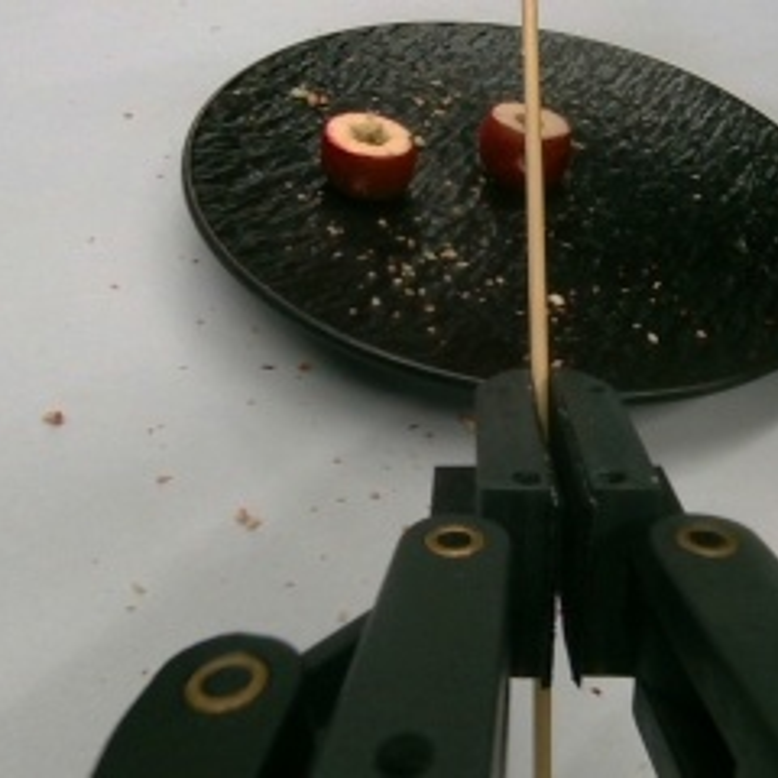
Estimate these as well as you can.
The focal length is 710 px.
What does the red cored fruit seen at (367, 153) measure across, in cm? Probably around 2.8 cm.
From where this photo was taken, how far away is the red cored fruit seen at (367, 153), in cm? 20.4 cm.
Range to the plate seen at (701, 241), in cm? Around 22.6 cm.
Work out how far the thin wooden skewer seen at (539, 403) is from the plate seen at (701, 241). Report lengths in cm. ~15.2 cm
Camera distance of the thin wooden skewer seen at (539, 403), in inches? Roughly 3.9 in.
